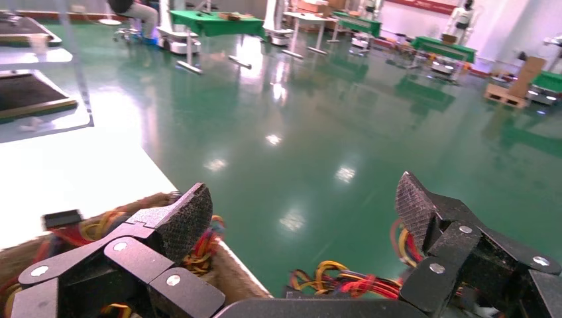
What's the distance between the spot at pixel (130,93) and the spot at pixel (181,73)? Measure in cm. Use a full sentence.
The distance of the spot at pixel (130,93) from the spot at pixel (181,73) is about 73.3 cm.

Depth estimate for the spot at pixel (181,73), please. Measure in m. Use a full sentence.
The range from the camera to the spot at pixel (181,73) is 3.272 m.

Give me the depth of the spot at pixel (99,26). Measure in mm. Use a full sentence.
The range from the camera to the spot at pixel (99,26) is 4407 mm.

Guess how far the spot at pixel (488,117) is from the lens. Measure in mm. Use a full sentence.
Looking through the camera, the spot at pixel (488,117) is about 3501 mm away.

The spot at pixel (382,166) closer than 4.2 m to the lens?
Yes

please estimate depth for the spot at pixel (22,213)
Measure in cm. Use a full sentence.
In camera coordinates, the spot at pixel (22,213) has a depth of 72.4 cm.

